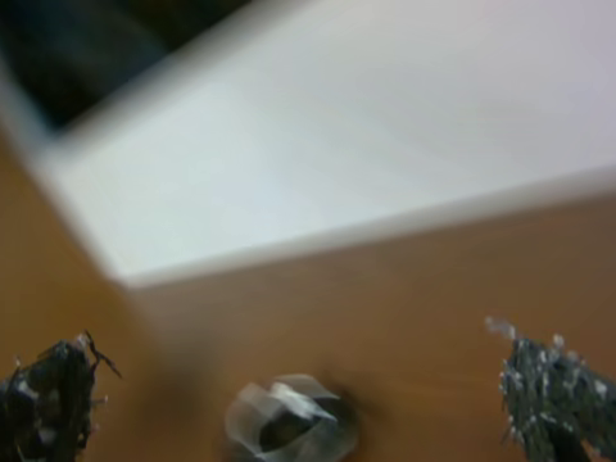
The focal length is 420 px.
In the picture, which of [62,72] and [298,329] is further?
[62,72]

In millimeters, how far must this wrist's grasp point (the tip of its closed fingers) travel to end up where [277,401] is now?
311

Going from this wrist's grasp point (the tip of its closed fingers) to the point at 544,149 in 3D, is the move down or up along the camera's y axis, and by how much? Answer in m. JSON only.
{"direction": "up", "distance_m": 0.138}

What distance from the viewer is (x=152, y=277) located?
1029mm

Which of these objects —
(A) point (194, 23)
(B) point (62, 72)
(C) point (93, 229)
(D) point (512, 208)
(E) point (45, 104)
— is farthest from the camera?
(C) point (93, 229)

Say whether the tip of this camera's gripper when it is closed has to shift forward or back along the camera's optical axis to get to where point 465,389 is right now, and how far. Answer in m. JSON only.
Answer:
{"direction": "forward", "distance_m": 0.257}

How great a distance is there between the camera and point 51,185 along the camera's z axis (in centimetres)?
102.2

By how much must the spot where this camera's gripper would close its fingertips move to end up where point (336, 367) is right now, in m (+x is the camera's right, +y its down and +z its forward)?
(0.035, 0.111, 0.351)

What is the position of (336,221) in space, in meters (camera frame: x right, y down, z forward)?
(0.049, -0.017, 0.722)

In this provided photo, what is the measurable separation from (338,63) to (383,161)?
0.156 meters

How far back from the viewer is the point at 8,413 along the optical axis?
0.066m

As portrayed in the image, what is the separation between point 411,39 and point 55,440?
0.577m

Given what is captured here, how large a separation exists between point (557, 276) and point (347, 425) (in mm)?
262

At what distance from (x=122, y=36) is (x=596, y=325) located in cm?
81.4

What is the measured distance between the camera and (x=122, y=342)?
0.779 meters

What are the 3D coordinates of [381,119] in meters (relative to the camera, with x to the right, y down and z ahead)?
(0.106, -0.161, 0.608)

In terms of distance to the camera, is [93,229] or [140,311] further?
[93,229]

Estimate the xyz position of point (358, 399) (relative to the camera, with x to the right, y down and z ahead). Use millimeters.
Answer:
(47, 158, 392)

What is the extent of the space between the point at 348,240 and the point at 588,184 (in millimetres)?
351

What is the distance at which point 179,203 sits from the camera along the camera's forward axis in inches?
34.14

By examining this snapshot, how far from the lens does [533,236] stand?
513 mm

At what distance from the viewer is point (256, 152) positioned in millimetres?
725

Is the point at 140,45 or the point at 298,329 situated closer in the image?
the point at 298,329

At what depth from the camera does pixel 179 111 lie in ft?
2.478

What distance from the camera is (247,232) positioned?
2.701 ft

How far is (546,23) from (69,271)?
1066mm

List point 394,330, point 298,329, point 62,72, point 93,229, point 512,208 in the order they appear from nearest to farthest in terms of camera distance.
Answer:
point 394,330
point 298,329
point 512,208
point 62,72
point 93,229
